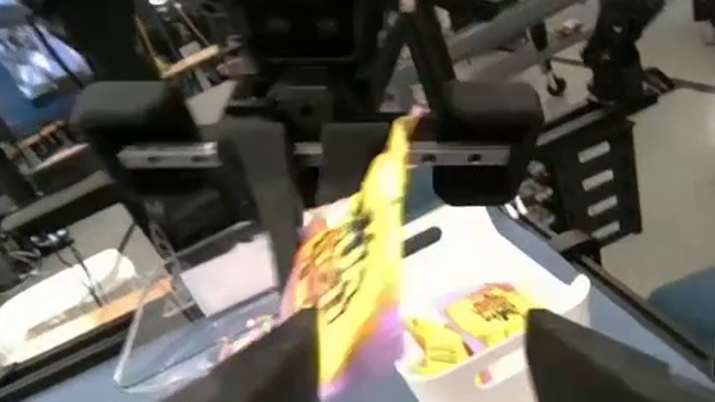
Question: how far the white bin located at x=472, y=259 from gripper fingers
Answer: 37.6cm.

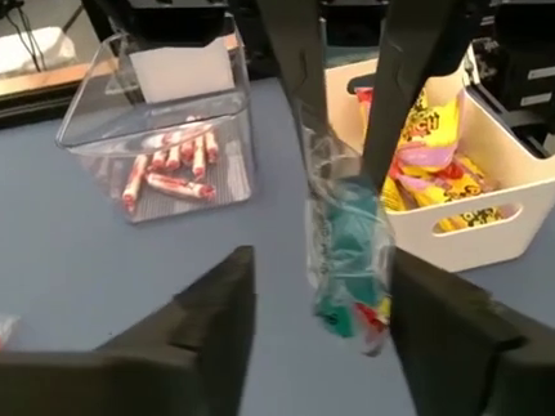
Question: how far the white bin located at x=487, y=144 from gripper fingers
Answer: 28.5cm.

